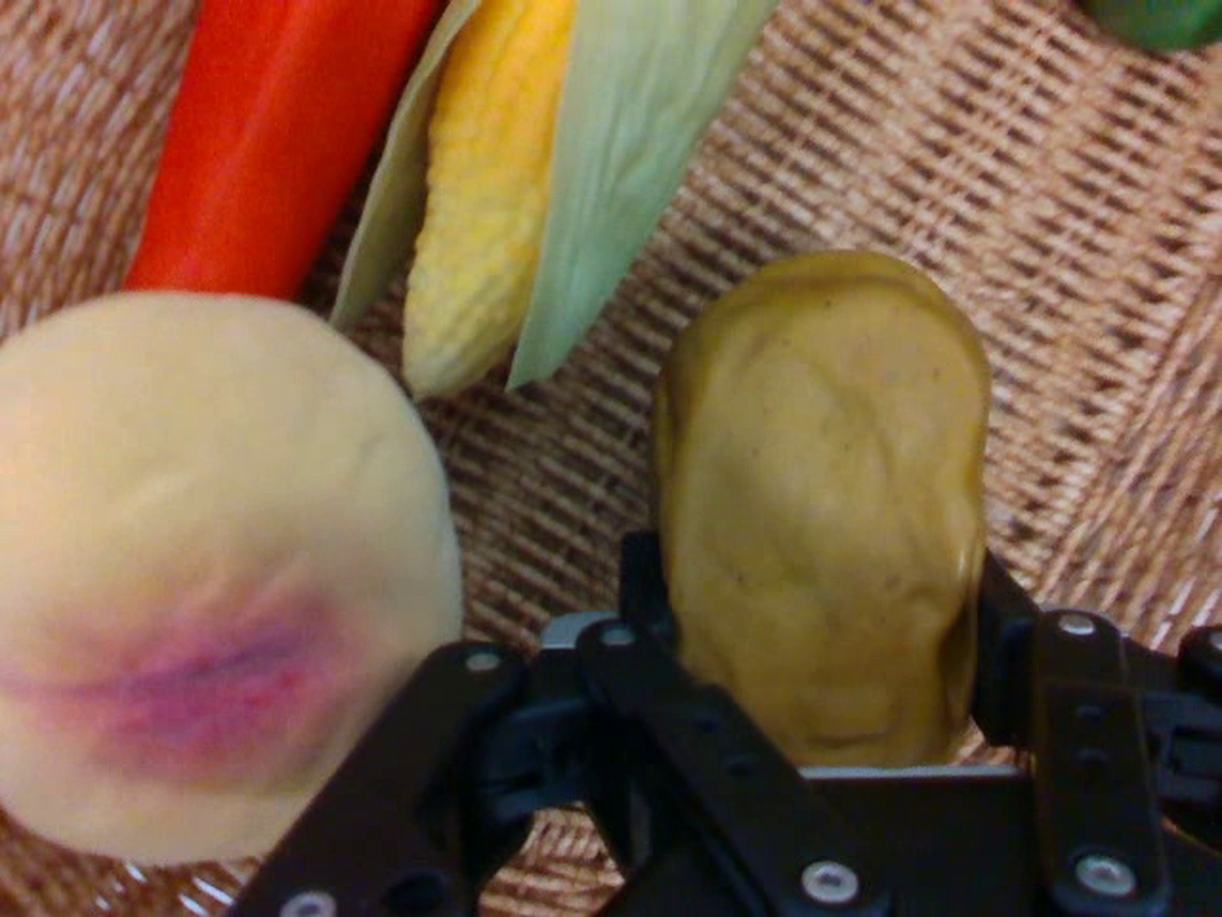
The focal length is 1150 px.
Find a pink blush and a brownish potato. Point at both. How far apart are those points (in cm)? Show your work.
Pink blush: at (203, 572), depth ≈ 14.6 cm
Brownish potato: at (827, 503), depth ≈ 16.9 cm
Difference in the image plane ≈ 8.3 cm
Depth difference = 16.9 - 14.6 = 2.3 cm
Distance = √(difference in the image plane² + depth difference²) = √(8.3² + 2.3²) = 8.6 cm
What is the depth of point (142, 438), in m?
0.15
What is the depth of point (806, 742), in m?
0.17
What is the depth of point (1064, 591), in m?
0.23
